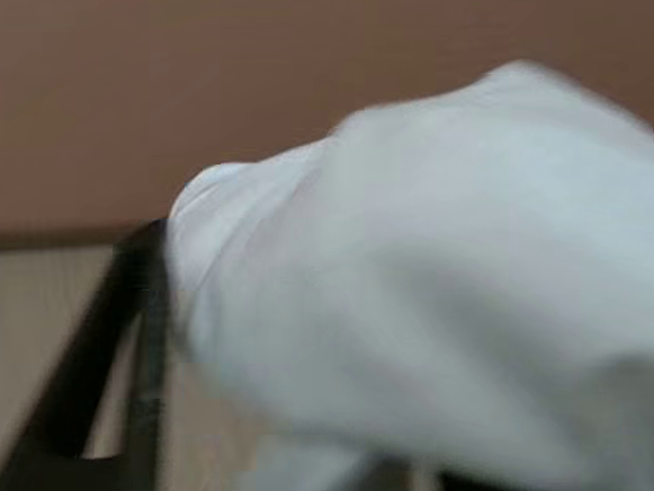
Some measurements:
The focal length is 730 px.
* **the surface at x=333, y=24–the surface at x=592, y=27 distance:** 17.1 in
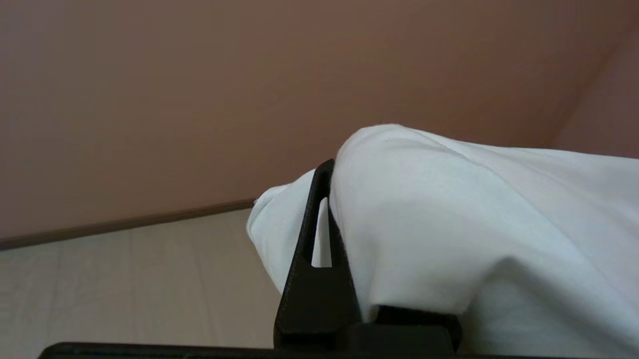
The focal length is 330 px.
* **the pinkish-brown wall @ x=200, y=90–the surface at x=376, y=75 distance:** 23.7 in
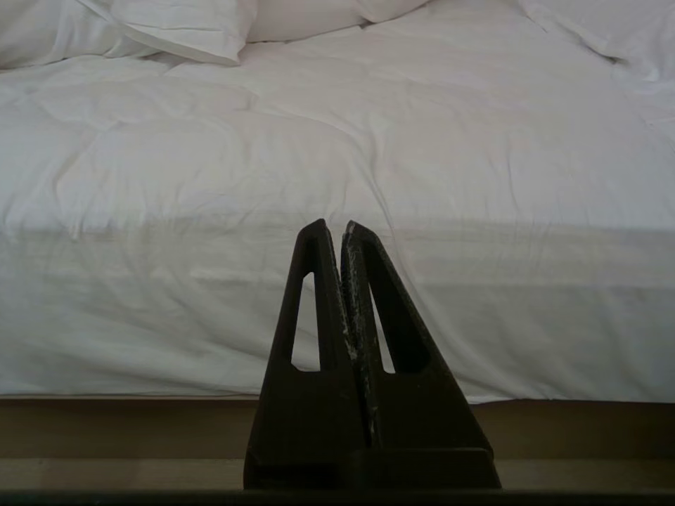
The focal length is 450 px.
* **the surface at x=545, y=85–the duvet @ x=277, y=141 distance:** 15.0 in
